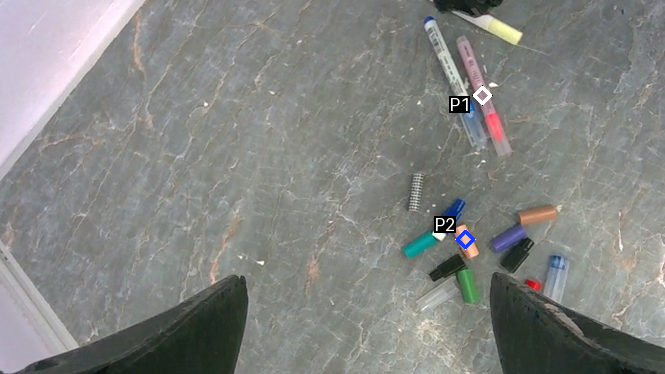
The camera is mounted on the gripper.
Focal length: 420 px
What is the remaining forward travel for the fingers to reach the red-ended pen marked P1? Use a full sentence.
The gripper's remaining advance to be level with the red-ended pen marked P1 is 251mm.
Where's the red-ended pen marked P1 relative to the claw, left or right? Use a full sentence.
In the photo, the red-ended pen marked P1 is found to the right of the gripper.
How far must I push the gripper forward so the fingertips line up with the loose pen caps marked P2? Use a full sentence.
The gripper's remaining advance to be level with the loose pen caps marked P2 is 152mm.
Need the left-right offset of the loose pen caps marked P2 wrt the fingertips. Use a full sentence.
Lining my fingers up with the loose pen caps marked P2 takes a sideways move of 87mm right.
